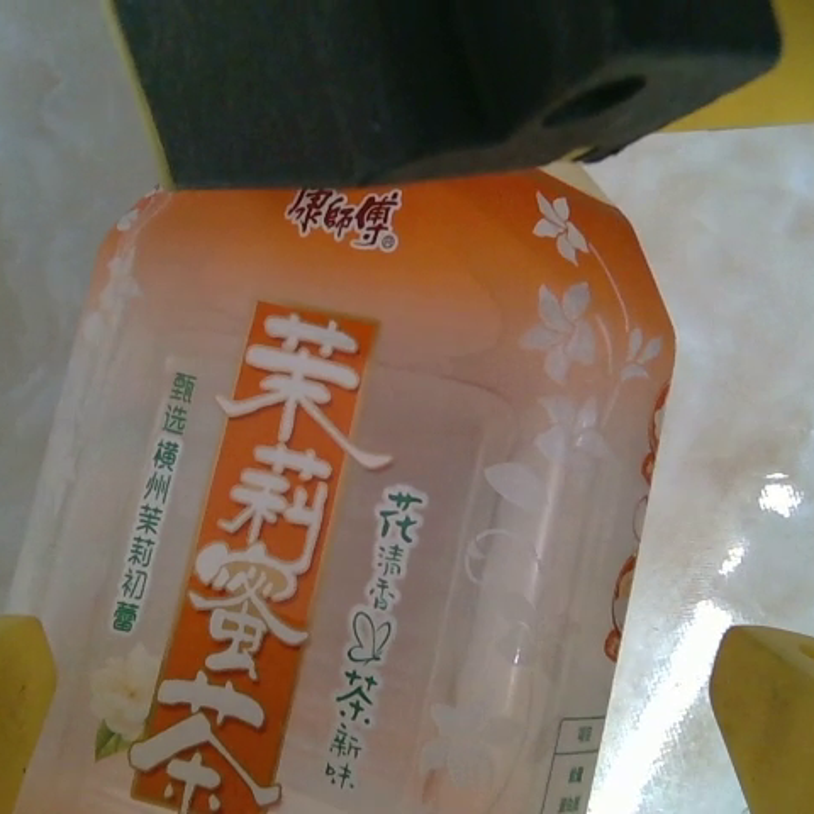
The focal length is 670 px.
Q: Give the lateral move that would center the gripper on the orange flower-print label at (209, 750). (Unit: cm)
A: 2.2 centimetres left
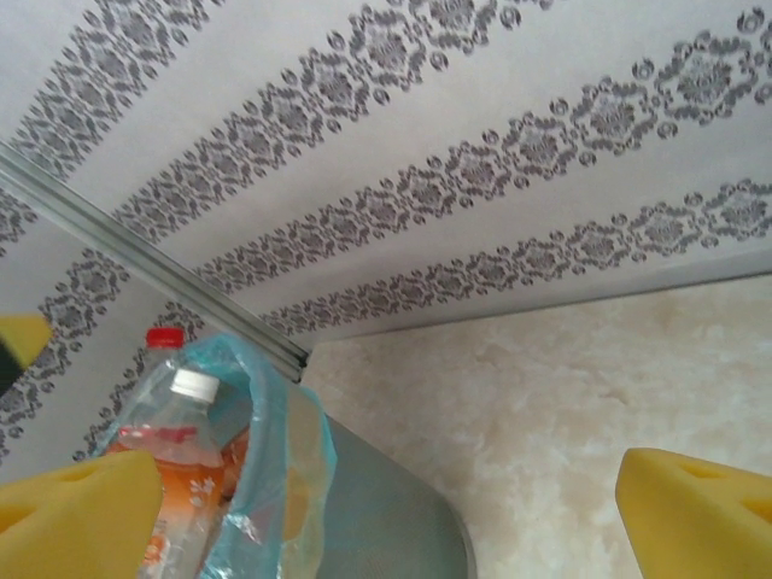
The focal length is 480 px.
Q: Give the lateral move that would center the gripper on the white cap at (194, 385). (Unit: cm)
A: 13.4 centimetres left
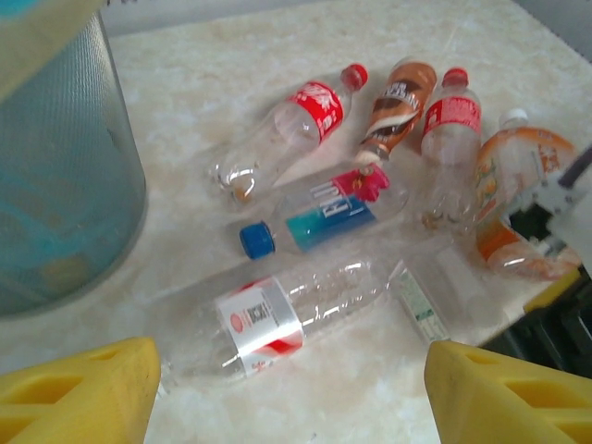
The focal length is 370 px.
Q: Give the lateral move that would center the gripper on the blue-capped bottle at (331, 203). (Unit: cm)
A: 3.5 centimetres right
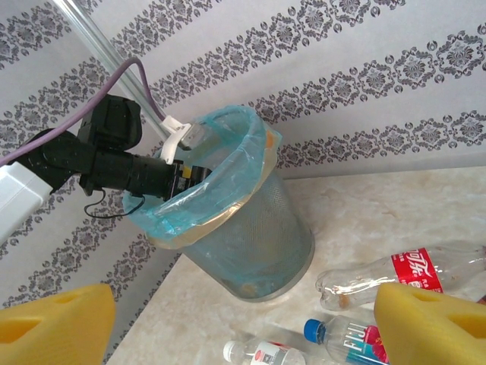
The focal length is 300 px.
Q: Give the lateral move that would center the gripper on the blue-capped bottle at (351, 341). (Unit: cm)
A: 13.6 centimetres right
